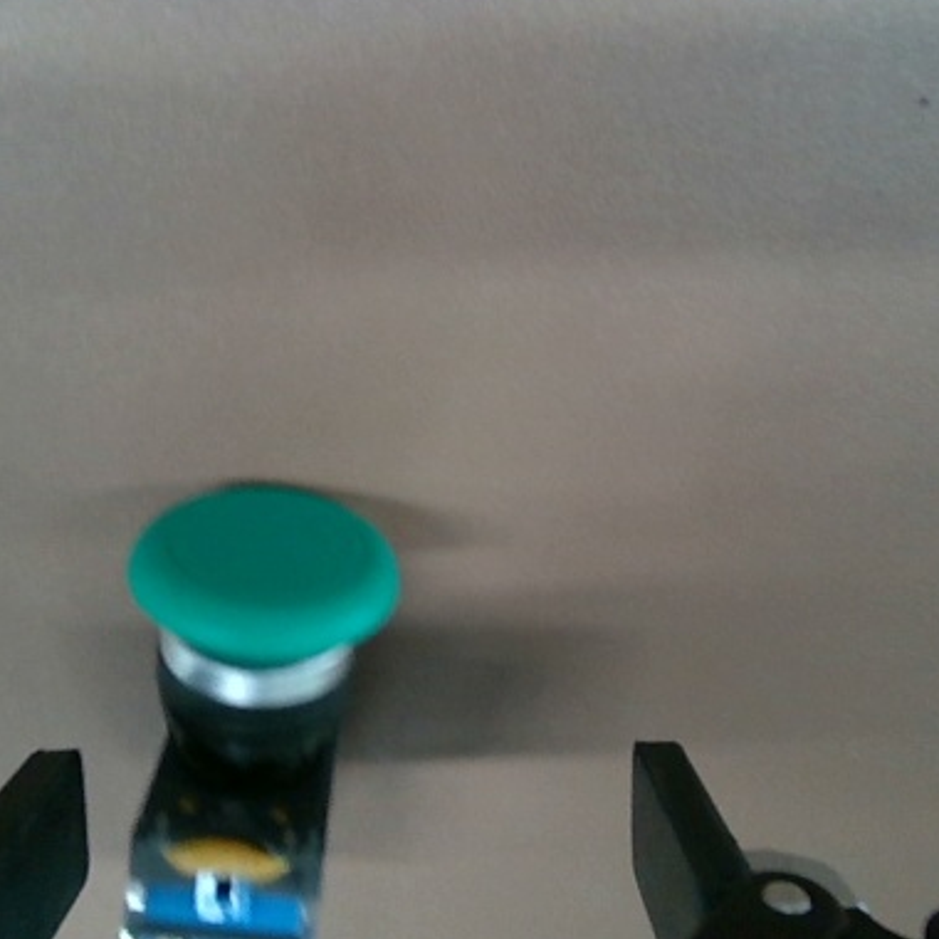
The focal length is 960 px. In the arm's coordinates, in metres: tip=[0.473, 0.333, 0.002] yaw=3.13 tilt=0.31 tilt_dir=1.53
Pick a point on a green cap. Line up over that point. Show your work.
Green cap: pixel (263, 576)
Spot straight below the gripper: (366, 727)
Offset right in the image ≈ -0.011 m
Offset up in the image ≈ 0.047 m
Image right, in the arm's axes = (cos(yaw), sin(yaw)) = (cos(3.13), sin(3.13)) = (-1.000, 0.012)
Image up, in the arm's axes = (-sin(yaw), cos(yaw)) = (-0.012, -1.000)
Move = offset right · image right + offset up · image up = -0.011 · (-1.000, 0.012) + 0.047 · (-0.012, -1.000) = (0.010, -0.047) m
Goal = tip + move = (0.473, 0.333) + (0.010, -0.047) = (0.483, 0.286) m
Length of the move = √(0.010² + (-0.047)²) = 0.048 m
Lined up before the move (within 0.02 m)? 0.048 ≥ 0.02, so no
